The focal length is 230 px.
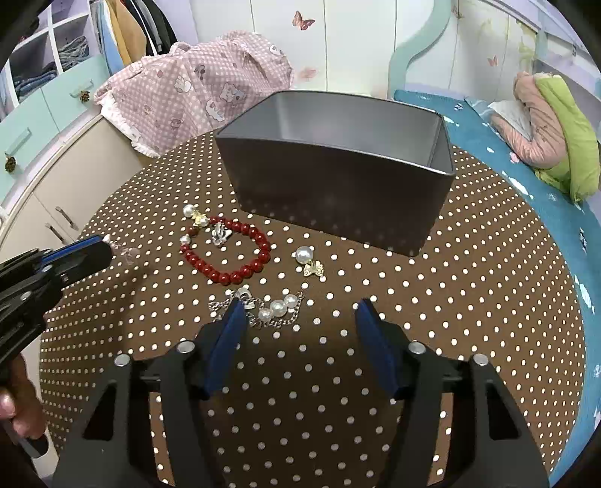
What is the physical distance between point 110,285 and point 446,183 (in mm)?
250

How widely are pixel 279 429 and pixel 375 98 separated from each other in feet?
0.741

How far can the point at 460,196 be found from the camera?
171 millimetres

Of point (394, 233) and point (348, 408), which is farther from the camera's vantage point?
point (394, 233)

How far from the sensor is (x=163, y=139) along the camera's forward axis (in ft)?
2.256

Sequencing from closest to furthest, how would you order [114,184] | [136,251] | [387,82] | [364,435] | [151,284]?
[364,435]
[151,284]
[136,251]
[114,184]
[387,82]

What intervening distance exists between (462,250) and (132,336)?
245 millimetres

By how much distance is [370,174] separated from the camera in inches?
4.24

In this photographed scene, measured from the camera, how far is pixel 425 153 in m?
0.161

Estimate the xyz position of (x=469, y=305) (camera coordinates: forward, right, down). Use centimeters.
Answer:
(11.5, 10.8, 3.9)

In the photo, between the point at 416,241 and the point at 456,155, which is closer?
the point at 416,241

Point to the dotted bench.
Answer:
[469,300]

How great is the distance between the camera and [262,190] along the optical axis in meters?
0.153

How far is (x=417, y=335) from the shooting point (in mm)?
111

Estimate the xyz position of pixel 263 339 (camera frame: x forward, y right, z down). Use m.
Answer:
(0.120, -0.020, 0.053)

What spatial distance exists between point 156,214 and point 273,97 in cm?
15.6

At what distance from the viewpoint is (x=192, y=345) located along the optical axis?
2.92 inches

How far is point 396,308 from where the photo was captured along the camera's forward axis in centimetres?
12.4
